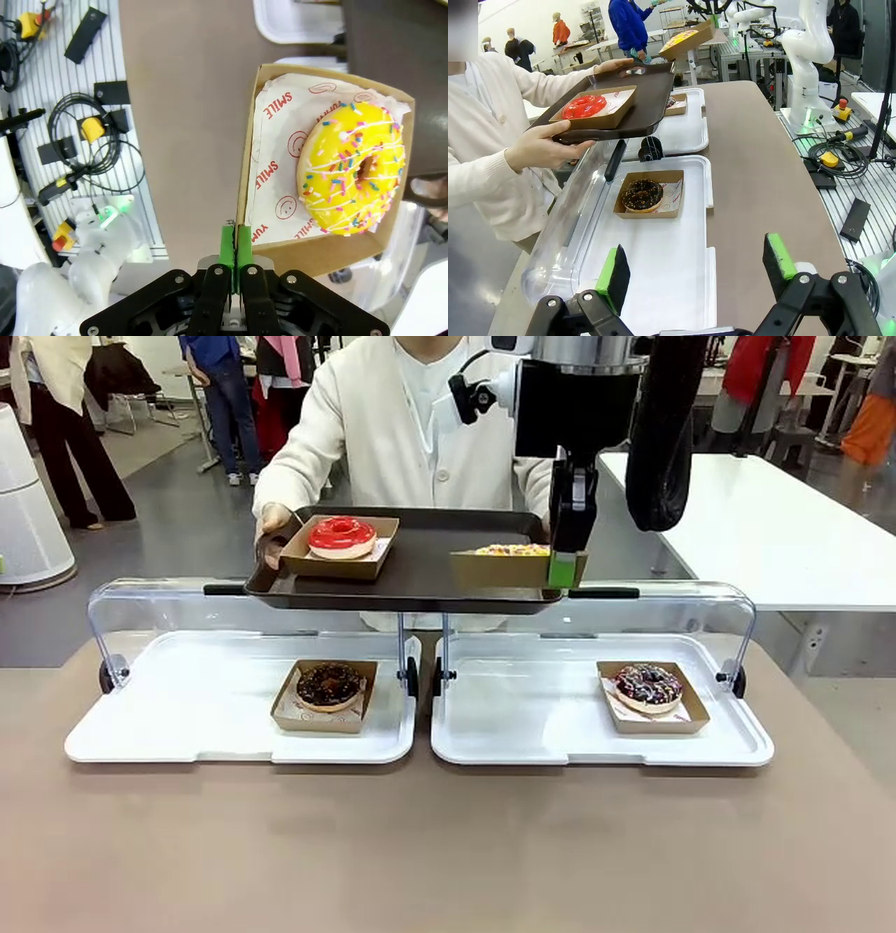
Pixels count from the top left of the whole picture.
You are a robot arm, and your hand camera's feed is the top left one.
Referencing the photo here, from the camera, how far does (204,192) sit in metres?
0.50

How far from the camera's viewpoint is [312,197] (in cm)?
15.8

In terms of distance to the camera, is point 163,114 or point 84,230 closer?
point 163,114

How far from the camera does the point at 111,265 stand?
548 millimetres

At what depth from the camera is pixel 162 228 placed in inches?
21.03

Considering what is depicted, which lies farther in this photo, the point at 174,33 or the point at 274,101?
the point at 174,33

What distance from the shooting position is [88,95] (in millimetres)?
557

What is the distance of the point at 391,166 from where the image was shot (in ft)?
0.50

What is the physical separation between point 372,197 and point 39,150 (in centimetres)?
81.9

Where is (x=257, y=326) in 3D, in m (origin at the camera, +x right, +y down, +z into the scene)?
(0.011, 0.048, 0.070)

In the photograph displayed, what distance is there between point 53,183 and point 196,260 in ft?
1.59

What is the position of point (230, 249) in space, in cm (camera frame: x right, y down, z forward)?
(0.3, 3.8, 12.3)

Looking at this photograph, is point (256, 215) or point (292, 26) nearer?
point (256, 215)

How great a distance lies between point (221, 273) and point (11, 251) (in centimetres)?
107.1

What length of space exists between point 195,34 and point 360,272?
0.58 meters

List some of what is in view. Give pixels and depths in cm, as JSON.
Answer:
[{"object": "cardboard box", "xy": [259, 161], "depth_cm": 16.7}, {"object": "yellow sprinkled donut", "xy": [350, 169], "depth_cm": 14.6}]

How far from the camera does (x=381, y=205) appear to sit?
0.16 m

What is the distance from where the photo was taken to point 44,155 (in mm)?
627
